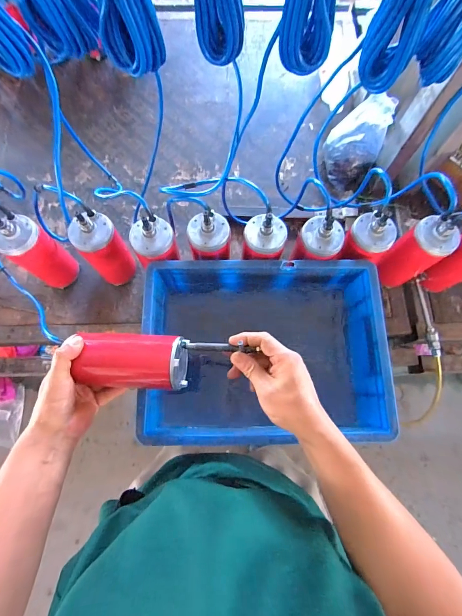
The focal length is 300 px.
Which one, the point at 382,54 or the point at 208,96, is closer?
the point at 382,54

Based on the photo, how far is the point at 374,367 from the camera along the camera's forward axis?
0.51 m

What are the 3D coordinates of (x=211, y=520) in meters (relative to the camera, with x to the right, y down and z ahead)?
(-0.019, 0.208, 0.295)

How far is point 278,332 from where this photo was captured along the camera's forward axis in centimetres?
63.4

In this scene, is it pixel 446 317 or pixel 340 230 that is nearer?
pixel 340 230

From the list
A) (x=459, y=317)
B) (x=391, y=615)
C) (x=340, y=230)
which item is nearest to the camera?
(x=391, y=615)

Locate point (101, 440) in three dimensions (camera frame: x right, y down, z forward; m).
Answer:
(-0.559, 0.570, 1.304)

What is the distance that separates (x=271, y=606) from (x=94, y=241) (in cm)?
51.0

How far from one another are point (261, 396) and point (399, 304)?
0.45 metres

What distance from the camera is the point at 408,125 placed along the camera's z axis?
57.5cm

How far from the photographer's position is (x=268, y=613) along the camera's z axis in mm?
214

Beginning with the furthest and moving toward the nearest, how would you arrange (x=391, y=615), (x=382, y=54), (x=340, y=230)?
1. (x=340, y=230)
2. (x=382, y=54)
3. (x=391, y=615)

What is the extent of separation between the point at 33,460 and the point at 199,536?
22.6 cm

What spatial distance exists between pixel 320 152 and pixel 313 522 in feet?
2.48

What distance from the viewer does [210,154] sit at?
0.77 metres

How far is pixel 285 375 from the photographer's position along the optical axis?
0.37 metres

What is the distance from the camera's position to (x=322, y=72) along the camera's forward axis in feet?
2.64

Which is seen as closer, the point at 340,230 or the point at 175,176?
the point at 340,230

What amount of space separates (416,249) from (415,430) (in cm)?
106.2

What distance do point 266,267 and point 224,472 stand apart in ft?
1.07

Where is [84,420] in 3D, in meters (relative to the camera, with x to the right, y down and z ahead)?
(-0.206, 0.158, 0.426)

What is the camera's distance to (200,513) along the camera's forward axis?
0.30 meters

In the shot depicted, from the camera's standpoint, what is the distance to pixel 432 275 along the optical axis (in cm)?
64.0
